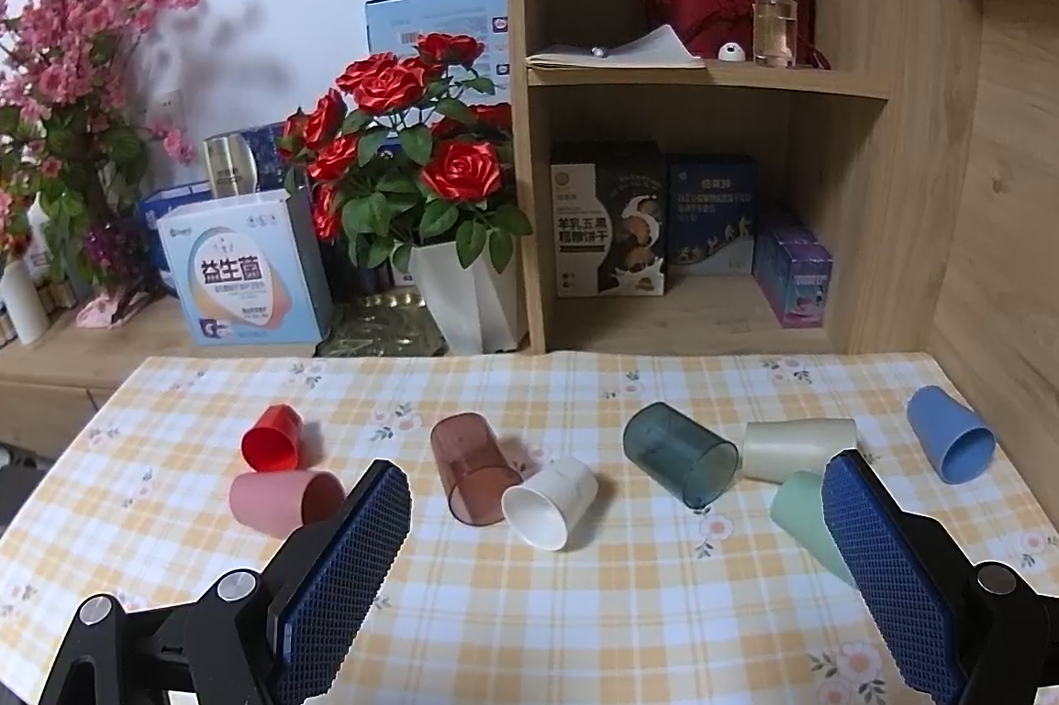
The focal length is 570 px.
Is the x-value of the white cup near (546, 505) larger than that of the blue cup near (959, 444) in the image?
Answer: no
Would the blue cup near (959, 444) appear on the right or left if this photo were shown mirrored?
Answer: left
